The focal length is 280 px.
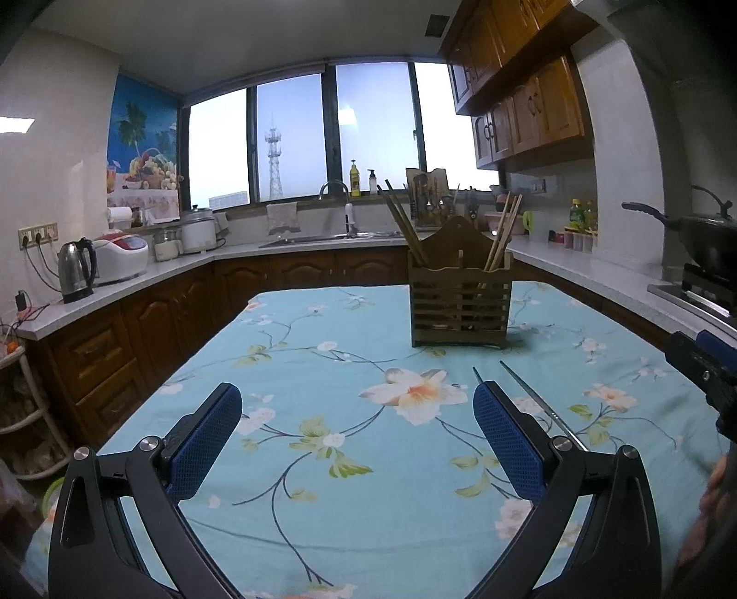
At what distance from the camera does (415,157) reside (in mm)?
1899

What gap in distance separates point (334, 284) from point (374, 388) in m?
1.165

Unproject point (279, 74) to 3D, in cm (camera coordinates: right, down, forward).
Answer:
(-60.5, -184.2, 168.5)

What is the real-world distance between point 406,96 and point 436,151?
0.525 meters

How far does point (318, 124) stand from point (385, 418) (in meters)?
2.205

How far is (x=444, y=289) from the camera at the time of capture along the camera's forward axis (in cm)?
37.1

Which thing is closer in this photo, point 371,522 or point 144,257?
point 371,522

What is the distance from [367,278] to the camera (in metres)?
1.433

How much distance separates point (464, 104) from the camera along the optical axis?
144.5cm

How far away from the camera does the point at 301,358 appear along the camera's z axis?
39.0cm

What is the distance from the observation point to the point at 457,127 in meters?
1.782

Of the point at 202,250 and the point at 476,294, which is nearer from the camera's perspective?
the point at 476,294

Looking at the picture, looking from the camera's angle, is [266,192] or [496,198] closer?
[496,198]

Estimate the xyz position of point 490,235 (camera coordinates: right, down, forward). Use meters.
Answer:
(0.851, -0.424, 1.604)

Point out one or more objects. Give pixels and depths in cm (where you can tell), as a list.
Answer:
- sink (333,237)
- table (322,322): 51.5 cm
- holder (460,303): 37.0 cm
- kettle (76,272)

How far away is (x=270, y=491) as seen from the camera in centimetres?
17.6

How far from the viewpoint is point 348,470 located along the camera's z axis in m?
0.200

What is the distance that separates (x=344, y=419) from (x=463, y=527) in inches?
6.13
